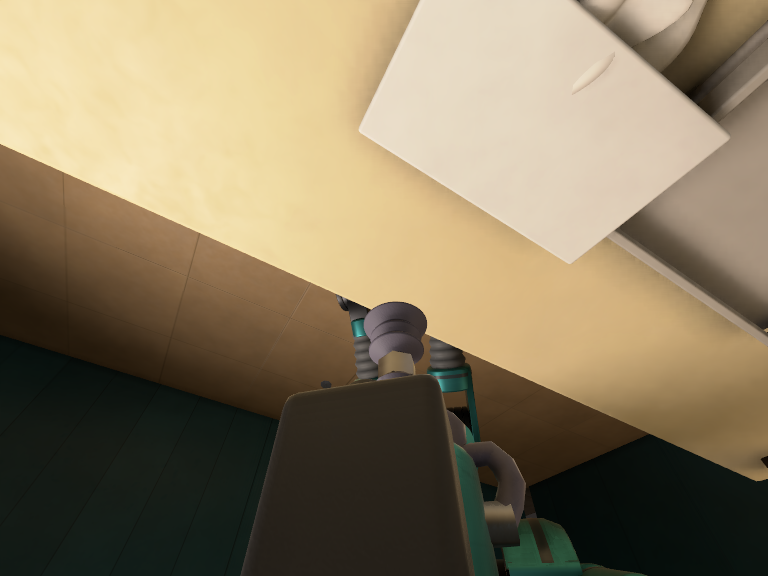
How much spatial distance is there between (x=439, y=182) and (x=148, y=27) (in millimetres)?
215

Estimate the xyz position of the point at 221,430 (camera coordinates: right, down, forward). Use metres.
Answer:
(-0.921, 0.807, 1.939)

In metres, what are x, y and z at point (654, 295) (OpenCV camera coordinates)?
(0.274, 0.008, 0.347)

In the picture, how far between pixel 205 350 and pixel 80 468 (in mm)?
703

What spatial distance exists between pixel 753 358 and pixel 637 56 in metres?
0.420

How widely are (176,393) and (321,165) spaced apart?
2136mm

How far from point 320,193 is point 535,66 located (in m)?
0.175

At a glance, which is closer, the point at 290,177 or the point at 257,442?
the point at 290,177

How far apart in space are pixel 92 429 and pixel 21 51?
201.7 centimetres

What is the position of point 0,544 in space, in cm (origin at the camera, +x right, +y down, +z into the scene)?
(-144.4, 96.6, 128.8)

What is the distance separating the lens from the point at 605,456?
7.416ft

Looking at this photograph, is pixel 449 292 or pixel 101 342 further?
pixel 101 342

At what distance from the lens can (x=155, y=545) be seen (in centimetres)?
149.8

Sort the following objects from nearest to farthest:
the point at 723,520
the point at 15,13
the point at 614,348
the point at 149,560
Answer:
the point at 15,13, the point at 614,348, the point at 149,560, the point at 723,520

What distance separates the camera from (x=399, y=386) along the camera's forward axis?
0.064 metres

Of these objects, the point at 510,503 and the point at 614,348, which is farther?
the point at 614,348

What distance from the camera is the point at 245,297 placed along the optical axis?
1.489 metres

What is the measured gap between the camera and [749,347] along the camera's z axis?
390mm

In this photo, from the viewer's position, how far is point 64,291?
1.504 meters

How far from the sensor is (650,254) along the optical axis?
0.277m

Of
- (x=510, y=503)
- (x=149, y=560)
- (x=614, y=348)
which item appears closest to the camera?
(x=510, y=503)

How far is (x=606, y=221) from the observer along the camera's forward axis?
0.252 metres

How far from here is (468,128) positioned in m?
0.224
